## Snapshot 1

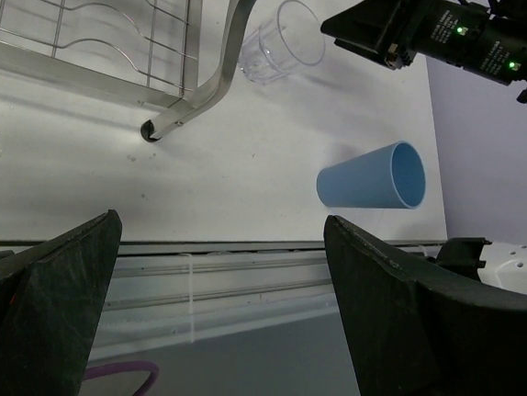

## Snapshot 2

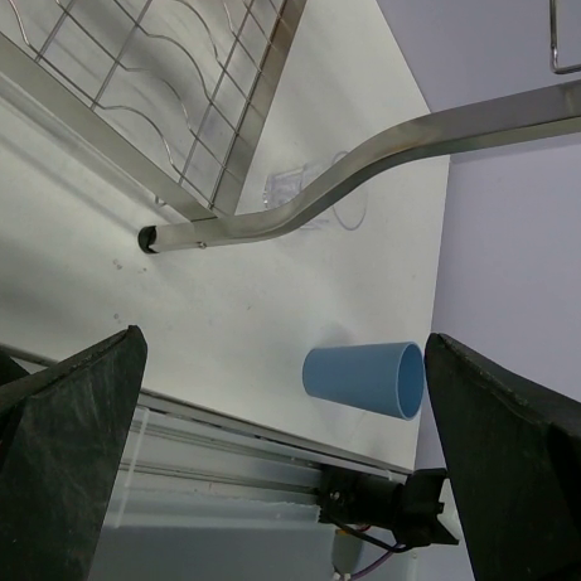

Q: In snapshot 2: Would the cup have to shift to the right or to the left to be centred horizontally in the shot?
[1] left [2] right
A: 1
